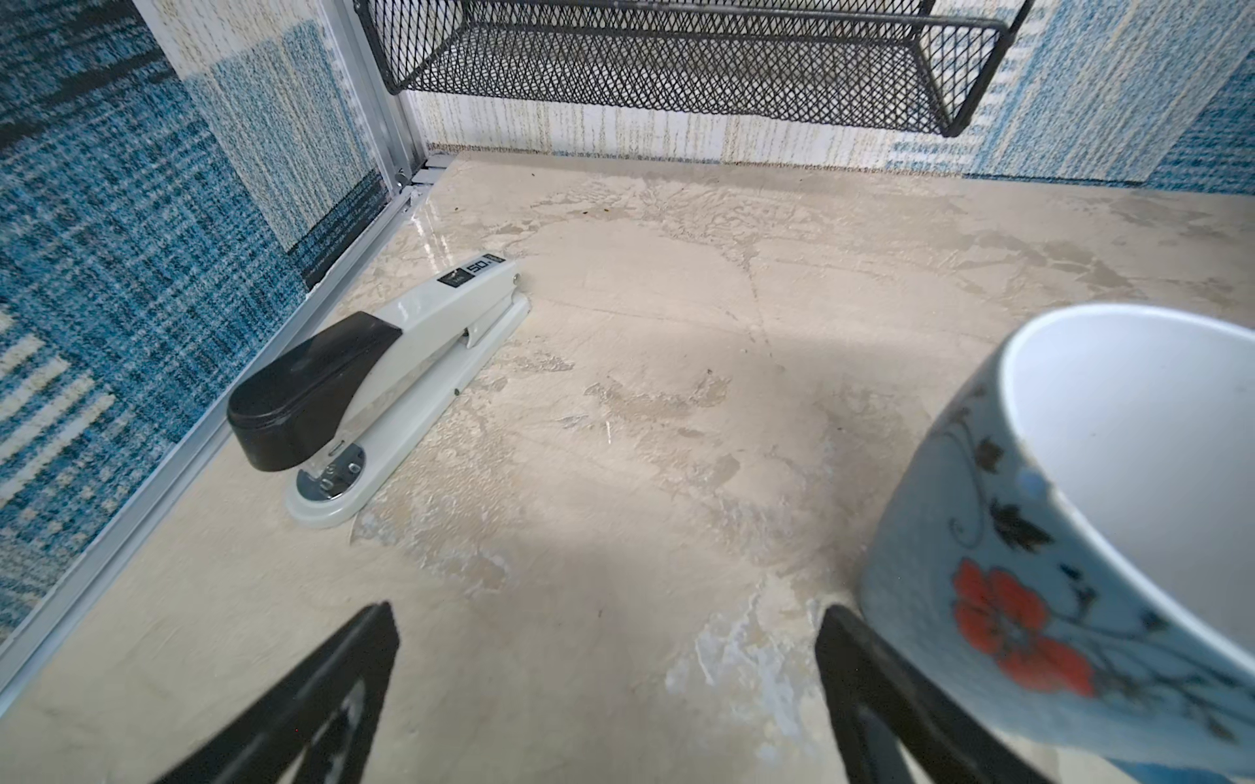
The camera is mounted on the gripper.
Prompt: width of the stapler (cm)?
Response: 5.9 cm.

Prompt: Check which of the stapler and the red flower motif is farther from the camera.
Response: The stapler.

Prompt: how big is the stapler lengthwise
(in cm)
Response: 14.9 cm.

Prompt: dist the red flower motif at (x=1000, y=611) to the light-blue handled mug at (x=1056, y=583) (cm)?
Response: 1.7 cm.

